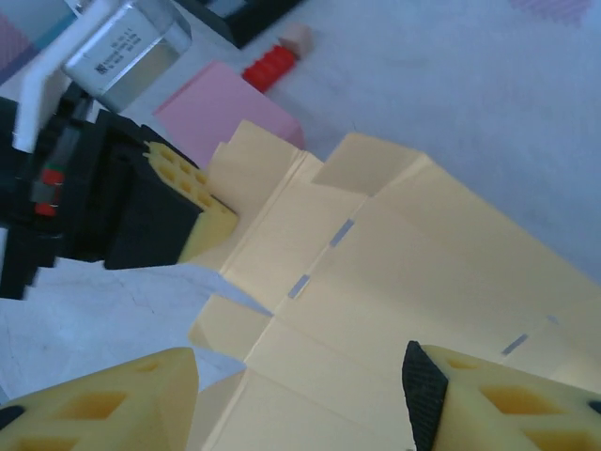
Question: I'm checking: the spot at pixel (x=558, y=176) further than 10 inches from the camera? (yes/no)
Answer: yes

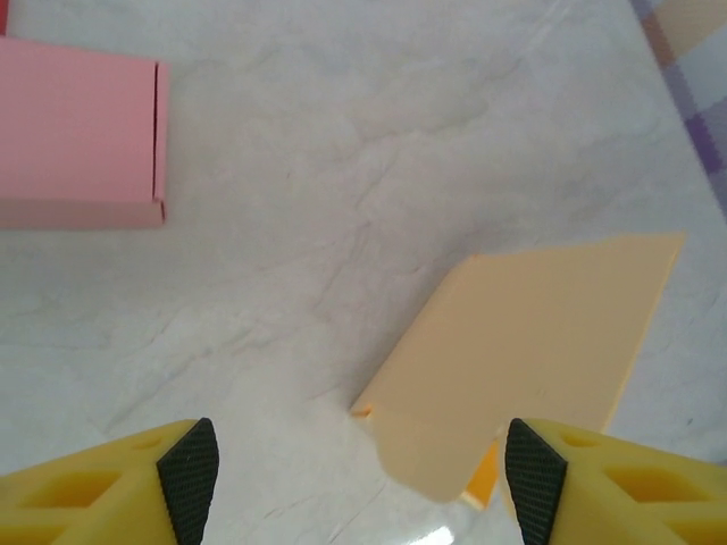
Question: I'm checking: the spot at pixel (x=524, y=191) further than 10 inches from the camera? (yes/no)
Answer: yes

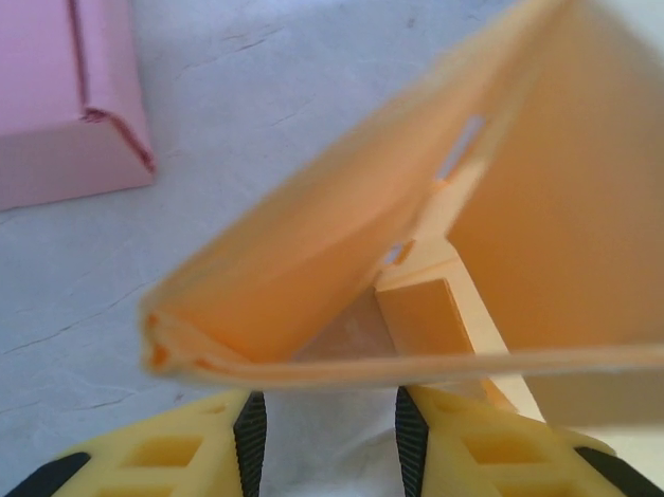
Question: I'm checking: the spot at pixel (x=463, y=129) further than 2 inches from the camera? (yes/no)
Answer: yes

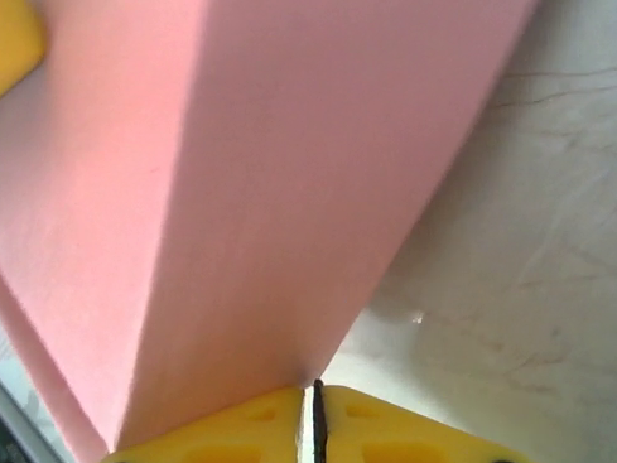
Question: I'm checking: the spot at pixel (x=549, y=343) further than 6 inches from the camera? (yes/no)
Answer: no

